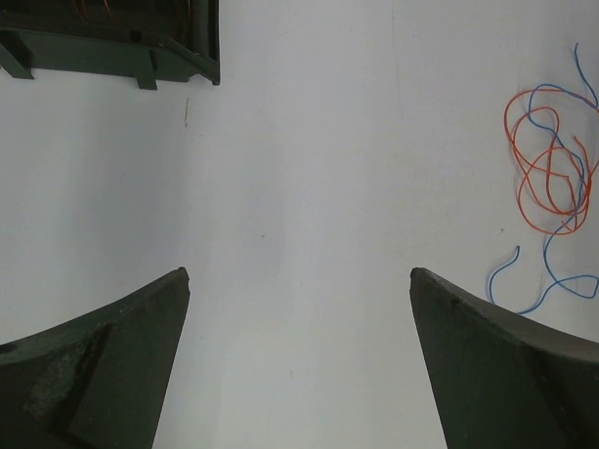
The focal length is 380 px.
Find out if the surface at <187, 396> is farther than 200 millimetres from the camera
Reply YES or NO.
YES
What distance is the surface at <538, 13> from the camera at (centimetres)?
Approximately 43.4 centimetres
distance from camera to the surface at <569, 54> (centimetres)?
Approximately 44.2 centimetres
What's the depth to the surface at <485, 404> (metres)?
Approximately 0.088 metres
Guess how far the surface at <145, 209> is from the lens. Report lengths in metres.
Approximately 0.314 metres
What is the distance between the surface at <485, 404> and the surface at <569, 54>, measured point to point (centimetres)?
Approximately 50.8 centimetres
